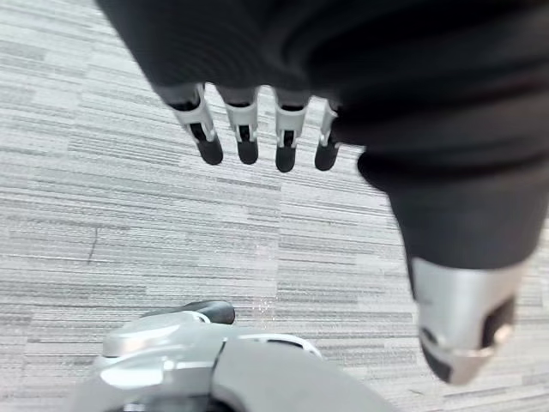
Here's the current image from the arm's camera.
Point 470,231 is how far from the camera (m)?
0.097 m

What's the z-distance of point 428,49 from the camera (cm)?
6.8 cm

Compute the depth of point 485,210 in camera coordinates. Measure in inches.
3.6 in

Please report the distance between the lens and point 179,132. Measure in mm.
666 mm

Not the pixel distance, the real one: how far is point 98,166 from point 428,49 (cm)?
70.5 cm

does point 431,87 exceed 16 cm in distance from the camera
no

